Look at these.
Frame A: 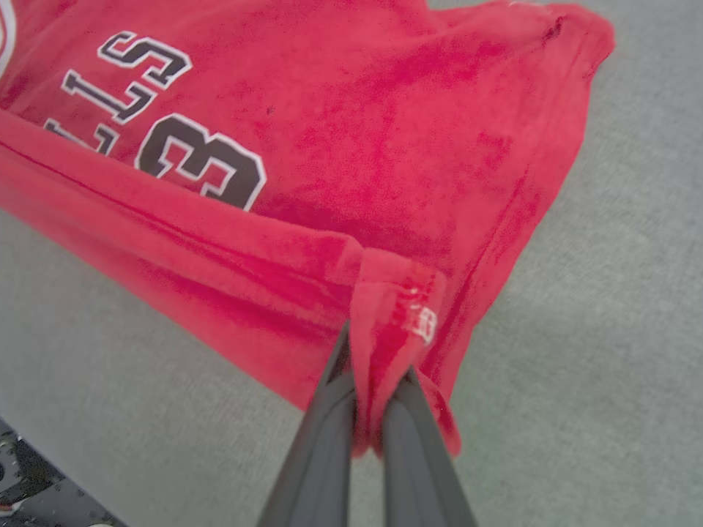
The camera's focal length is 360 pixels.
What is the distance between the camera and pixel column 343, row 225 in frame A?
18.1 cm
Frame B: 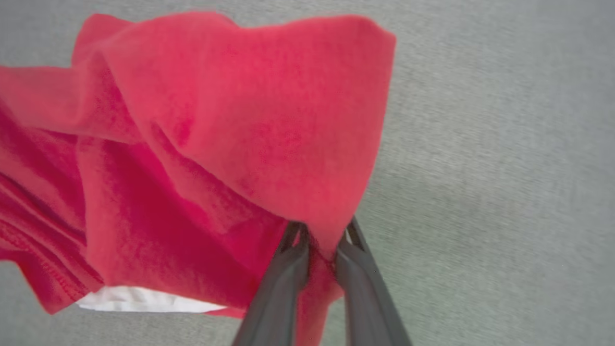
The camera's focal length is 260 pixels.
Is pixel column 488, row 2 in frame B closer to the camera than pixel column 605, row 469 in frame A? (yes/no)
no
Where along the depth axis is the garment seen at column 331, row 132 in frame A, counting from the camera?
19.1 cm
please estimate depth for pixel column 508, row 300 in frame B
15.8 cm
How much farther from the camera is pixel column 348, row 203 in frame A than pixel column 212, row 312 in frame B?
3.0 cm
